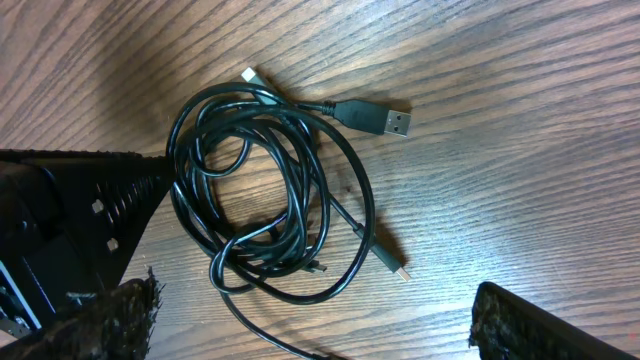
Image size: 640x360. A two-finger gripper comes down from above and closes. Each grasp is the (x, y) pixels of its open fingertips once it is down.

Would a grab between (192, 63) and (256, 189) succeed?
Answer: Yes

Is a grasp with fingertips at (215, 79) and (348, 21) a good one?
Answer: No

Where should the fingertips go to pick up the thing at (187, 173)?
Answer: [[280, 188], [395, 216]]

